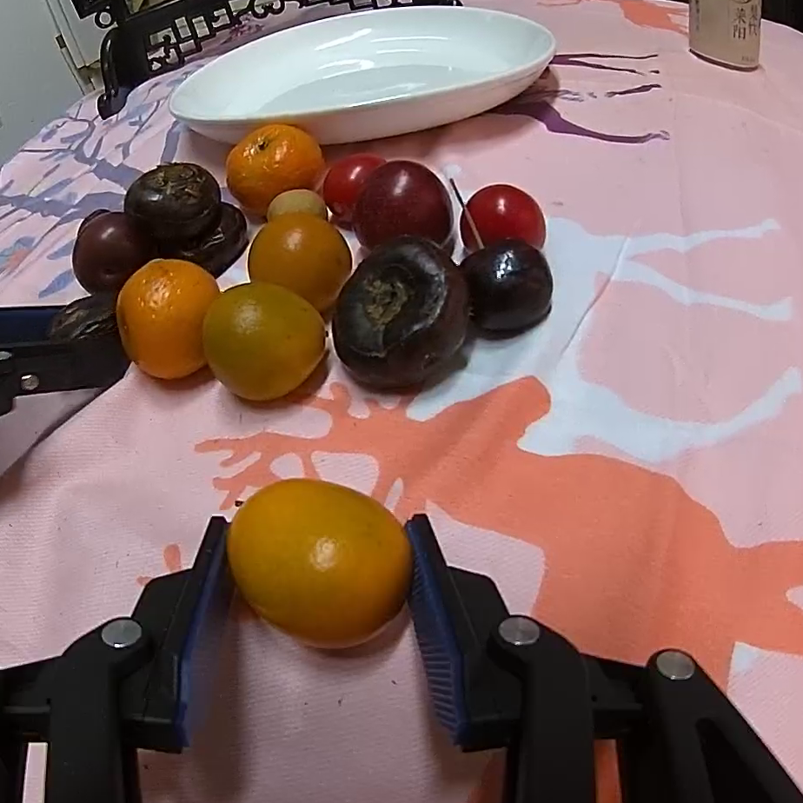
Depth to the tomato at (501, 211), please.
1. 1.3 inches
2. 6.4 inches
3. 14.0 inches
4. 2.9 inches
2
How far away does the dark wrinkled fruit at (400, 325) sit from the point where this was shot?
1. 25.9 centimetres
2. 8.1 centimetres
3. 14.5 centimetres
3
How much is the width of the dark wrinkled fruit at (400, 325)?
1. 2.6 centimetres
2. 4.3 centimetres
2
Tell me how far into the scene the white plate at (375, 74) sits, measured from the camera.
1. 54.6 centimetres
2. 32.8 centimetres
2
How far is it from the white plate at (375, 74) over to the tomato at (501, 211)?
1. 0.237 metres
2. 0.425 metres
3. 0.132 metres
1
